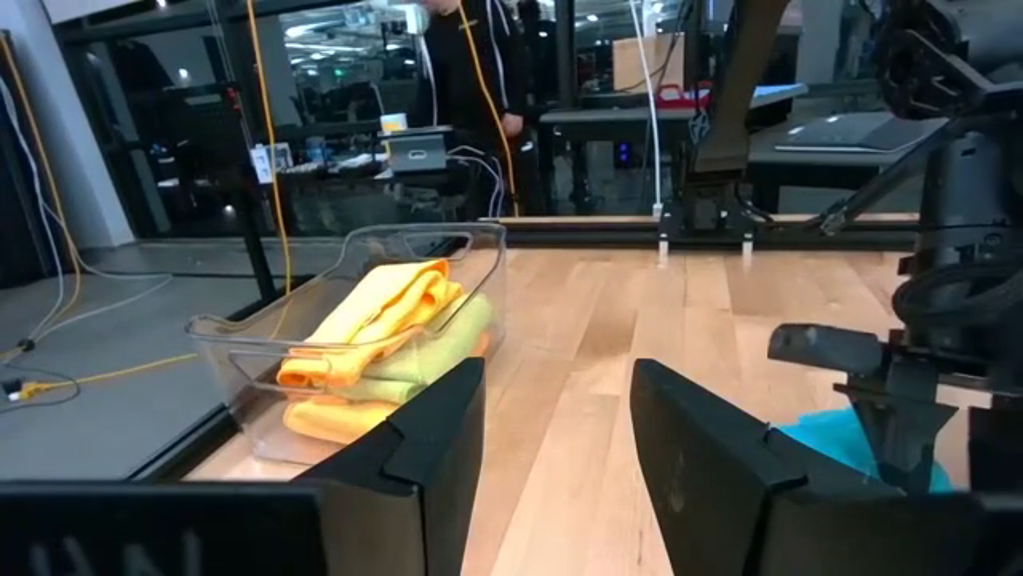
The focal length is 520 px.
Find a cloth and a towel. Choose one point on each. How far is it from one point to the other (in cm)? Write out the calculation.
Cloth: at (828, 431), depth ≈ 30.5 cm
Towel: at (328, 418), depth ≈ 37.5 cm
Offset in the image plane ≈ 32.2 cm
Depth offset = 37.5 − 30.5 = 7.0 cm
Distance = √(offset in the image plane² + depth offset²) = √(32.2² + 7.0²) = 33.0 cm
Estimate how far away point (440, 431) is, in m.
0.071
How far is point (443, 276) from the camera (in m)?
0.448
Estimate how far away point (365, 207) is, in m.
2.281
